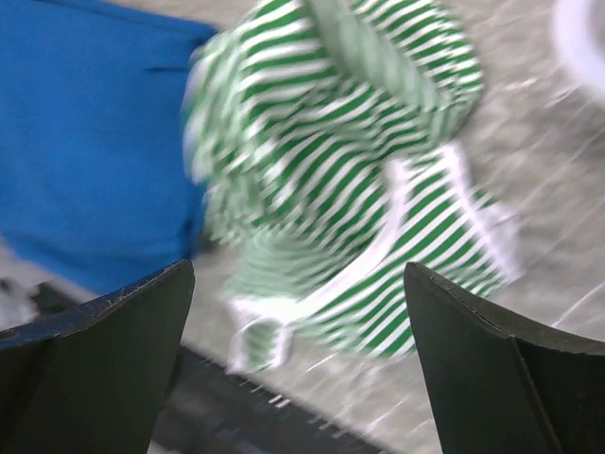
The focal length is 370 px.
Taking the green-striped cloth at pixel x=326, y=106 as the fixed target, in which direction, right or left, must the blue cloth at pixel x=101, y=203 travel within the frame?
Right
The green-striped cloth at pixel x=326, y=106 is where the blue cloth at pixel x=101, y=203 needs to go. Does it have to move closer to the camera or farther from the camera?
Closer
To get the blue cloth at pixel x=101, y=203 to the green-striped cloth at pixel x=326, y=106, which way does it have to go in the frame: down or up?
Up
